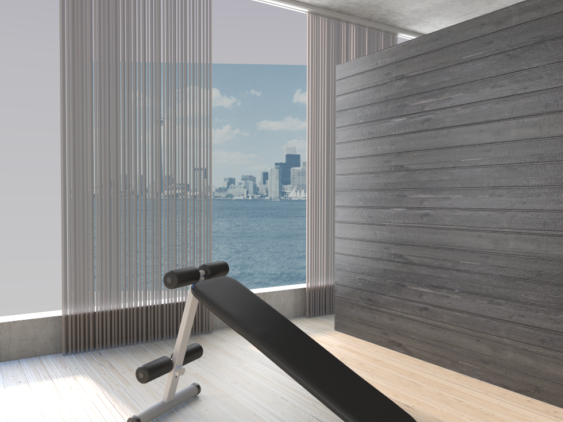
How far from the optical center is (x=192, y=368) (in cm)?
320

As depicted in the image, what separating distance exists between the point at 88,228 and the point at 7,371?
1.02m

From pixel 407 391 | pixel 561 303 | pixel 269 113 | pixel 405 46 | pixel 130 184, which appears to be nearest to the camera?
pixel 561 303

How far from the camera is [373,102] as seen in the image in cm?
373

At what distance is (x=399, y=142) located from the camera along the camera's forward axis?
352 centimetres

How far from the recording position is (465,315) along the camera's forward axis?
3080 millimetres

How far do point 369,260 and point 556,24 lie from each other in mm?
1937

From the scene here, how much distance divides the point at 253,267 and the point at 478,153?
101 ft

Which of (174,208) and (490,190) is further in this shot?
(174,208)

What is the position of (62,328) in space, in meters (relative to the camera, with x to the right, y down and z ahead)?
(-1.48, 0.80, 3.45)

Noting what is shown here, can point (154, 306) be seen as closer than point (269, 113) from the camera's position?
Yes

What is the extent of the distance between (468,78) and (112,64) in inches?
93.8

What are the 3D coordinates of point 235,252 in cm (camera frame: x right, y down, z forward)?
(-302, 270, 3325)

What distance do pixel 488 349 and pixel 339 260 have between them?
1.41 metres

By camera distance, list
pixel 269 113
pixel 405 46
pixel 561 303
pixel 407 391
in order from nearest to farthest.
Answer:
pixel 561 303 < pixel 407 391 < pixel 405 46 < pixel 269 113

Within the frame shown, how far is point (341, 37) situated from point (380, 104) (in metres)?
1.34

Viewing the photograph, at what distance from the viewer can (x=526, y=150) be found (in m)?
2.74

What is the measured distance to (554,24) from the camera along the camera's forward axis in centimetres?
260

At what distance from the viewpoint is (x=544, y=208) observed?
8.72ft

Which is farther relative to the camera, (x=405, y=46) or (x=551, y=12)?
(x=405, y=46)

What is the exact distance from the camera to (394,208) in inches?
141

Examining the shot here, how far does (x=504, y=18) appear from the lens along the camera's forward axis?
112 inches

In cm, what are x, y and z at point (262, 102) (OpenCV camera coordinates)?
(-121, -705, 3311)
